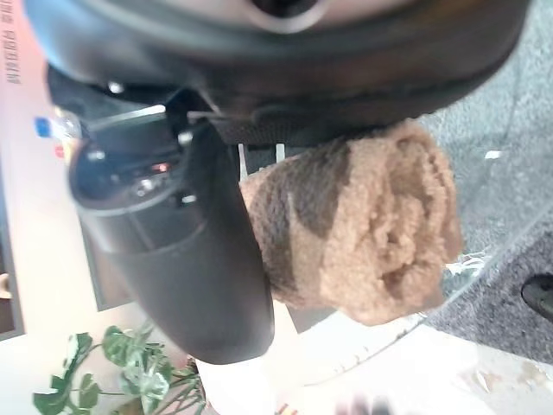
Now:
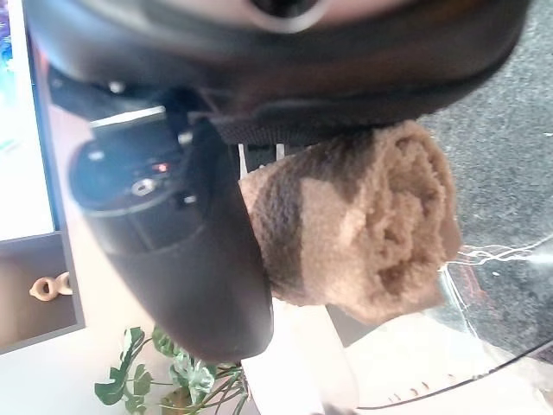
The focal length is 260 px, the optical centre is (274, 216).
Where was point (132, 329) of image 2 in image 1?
[79, 335]
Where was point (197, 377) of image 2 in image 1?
[150, 384]
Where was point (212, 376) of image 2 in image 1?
[167, 382]
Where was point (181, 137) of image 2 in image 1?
moved
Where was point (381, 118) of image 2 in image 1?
on the gripper
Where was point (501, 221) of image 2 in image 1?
hidden
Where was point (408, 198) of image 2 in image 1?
moved
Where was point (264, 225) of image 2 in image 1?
moved
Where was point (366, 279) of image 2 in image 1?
moved
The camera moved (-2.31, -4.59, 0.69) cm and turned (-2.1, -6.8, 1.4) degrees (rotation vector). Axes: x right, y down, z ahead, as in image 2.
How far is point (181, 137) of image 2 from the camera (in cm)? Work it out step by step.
In image 1: it moved, so can't triangulate
Estimated depth: about 5.3 cm
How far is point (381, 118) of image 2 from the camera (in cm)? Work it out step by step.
In image 1: it moves with the camera, so can't triangulate
Estimated depth: about 6.3 cm
